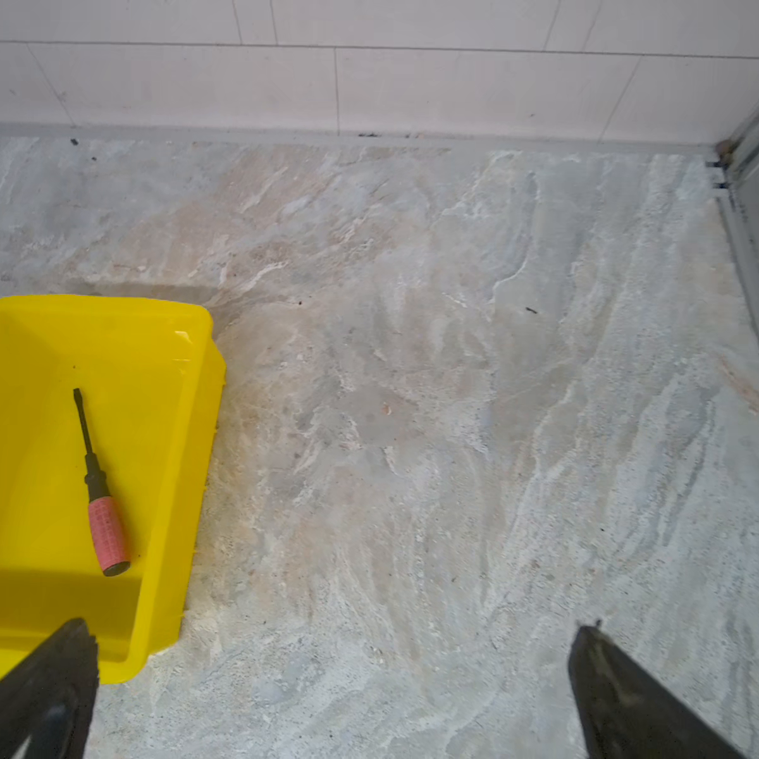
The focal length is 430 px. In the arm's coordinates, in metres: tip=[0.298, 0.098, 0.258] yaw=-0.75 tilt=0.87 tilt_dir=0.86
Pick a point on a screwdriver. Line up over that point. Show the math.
Screwdriver: at (102, 507)
Spot straight below the gripper: (367, 608)
Offset right in the picture ≈ -0.206 m
Offset up in the picture ≈ 0.070 m
Picture right, in the arm's axes = (cos(yaw), sin(yaw)) = (cos(-0.75), sin(-0.75)) = (0.732, -0.682)
Picture up, in the arm's axes = (-sin(yaw), cos(yaw)) = (0.682, 0.732)
Move = offset right * picture right + offset up * picture up = -0.206 * (0.732, -0.682) + 0.070 * (0.682, 0.732) = (-0.103, 0.192) m
New position = tip + move = (0.298, 0.098) + (-0.103, 0.192) = (0.195, 0.290) m
Distance to move = sqrt((-0.103)^2 + 0.192^2) = 0.218 m
Lined up before the move (within 0.02 m)? 0.218 >= 0.02, so no
